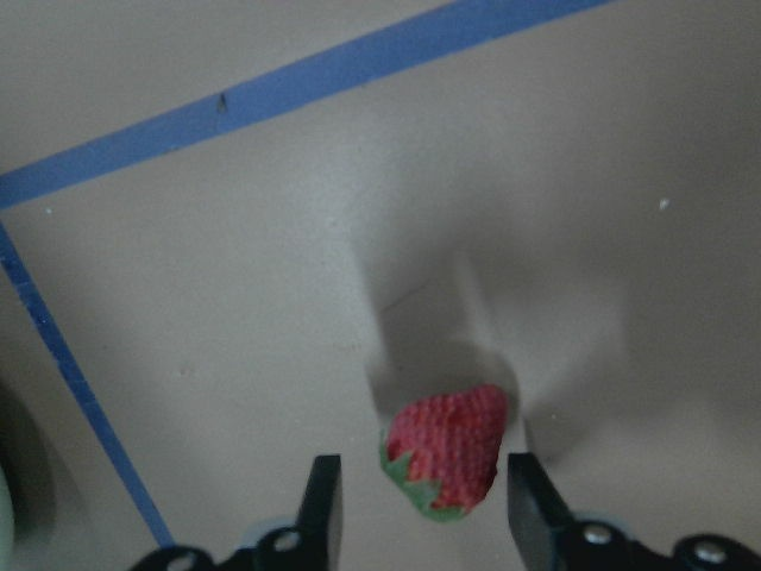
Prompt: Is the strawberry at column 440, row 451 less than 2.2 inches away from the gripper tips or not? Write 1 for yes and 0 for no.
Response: 1

